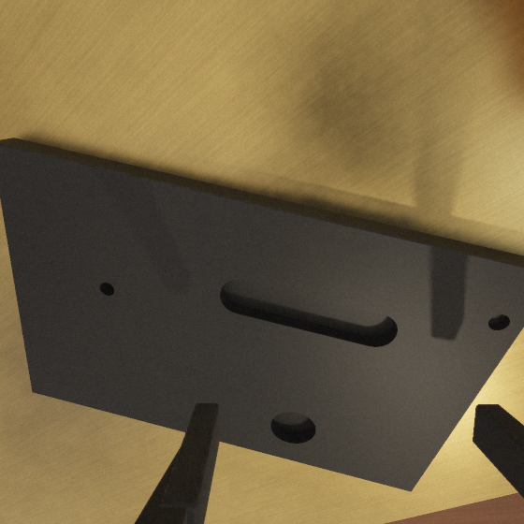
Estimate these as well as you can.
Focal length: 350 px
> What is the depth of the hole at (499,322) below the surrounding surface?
0.4cm.
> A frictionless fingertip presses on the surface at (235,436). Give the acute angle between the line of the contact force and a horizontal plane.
90°.
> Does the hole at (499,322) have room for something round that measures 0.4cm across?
Yes.
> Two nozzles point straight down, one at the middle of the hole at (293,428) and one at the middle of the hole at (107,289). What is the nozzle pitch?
10.7cm.
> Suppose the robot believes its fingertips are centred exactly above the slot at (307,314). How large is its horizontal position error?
2.6cm.
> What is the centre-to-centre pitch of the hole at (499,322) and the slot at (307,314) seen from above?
7.0cm.
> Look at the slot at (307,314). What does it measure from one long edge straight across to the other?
1.6cm.
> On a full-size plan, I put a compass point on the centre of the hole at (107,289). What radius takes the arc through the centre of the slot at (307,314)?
8.4cm.
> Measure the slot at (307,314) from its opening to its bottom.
0.7cm.
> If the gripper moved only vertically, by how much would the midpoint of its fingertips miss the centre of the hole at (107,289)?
10.2cm.
